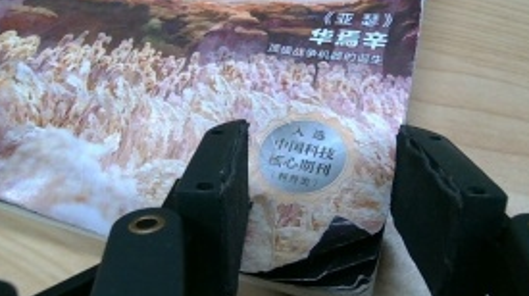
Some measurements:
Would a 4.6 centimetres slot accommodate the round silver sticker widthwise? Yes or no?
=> Yes.
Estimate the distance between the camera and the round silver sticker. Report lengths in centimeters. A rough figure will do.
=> It's about 10 centimetres away.
